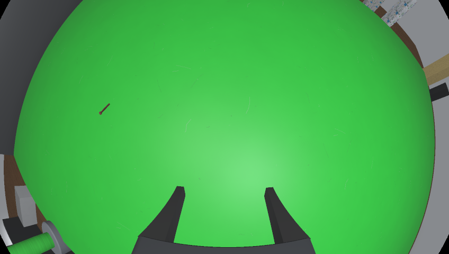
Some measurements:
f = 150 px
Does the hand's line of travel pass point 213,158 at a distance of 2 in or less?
Yes.
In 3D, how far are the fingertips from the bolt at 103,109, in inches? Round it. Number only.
8
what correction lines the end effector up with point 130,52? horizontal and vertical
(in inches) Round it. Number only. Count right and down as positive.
(-6, -6)
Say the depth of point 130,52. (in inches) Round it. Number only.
8
